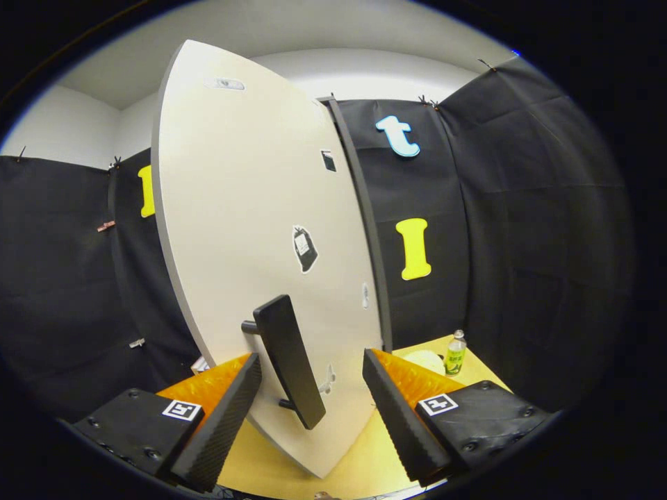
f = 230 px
depth check: the spot at pixel column 362, row 156 vs the spot at pixel column 460, row 335, which is farther
Answer: The spot at pixel column 362, row 156.
Estimate the distance from the camera to the spot at pixel column 406, row 303. [millimeters]
Answer: Roughly 1067 mm.
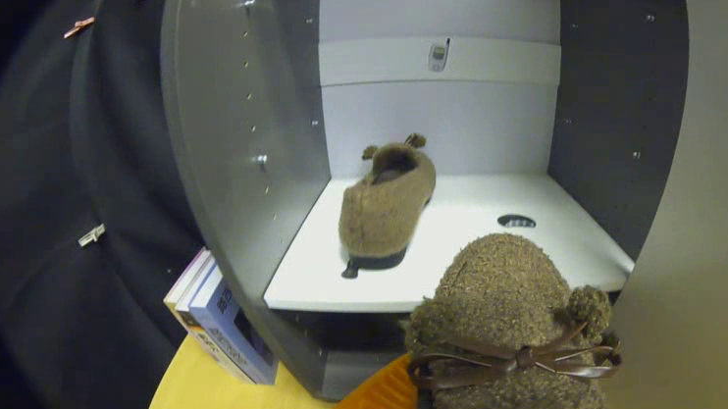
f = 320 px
depth check: the spot at pixel column 630, row 352 vs the spot at pixel column 683, row 285, which is farther
Answer: The spot at pixel column 630, row 352.
Estimate the distance from the camera to the spot at pixel column 211, row 329. [millimeters]
Answer: Roughly 386 mm.
